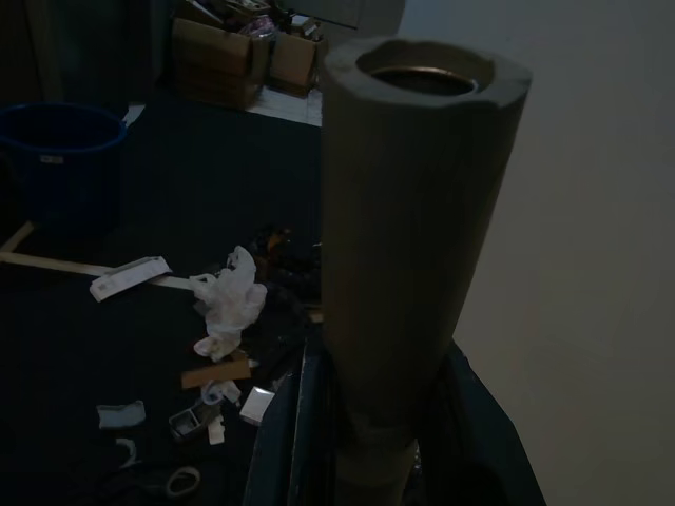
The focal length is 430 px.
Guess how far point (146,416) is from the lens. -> 63.8 cm
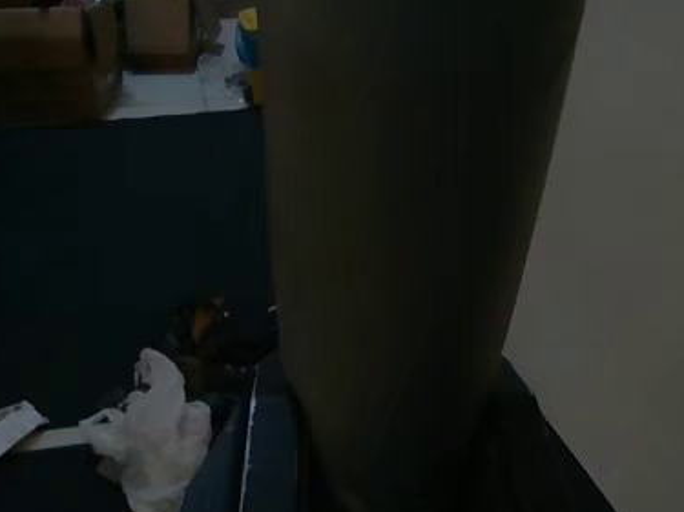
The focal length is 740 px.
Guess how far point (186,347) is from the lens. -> 95.7 cm
